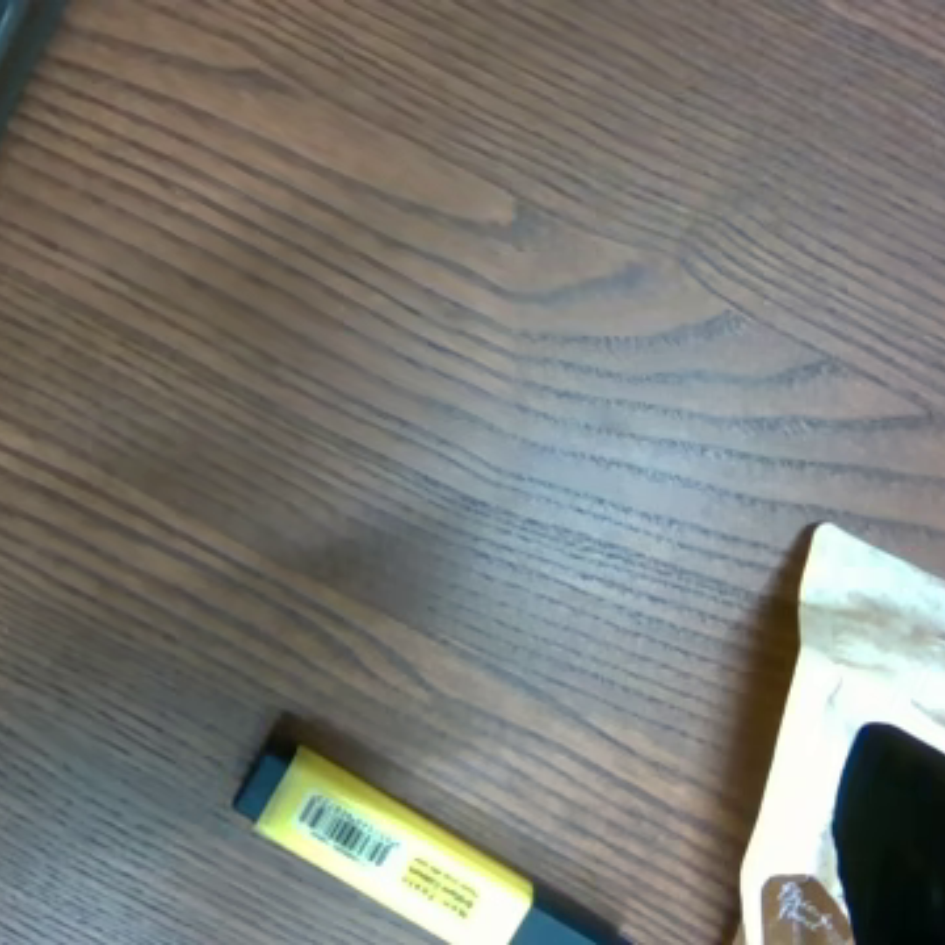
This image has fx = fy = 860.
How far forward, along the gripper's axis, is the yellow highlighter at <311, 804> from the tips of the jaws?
Roughly 3.7 inches
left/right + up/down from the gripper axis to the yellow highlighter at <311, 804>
Left by 0.4 inches / down by 4.1 inches
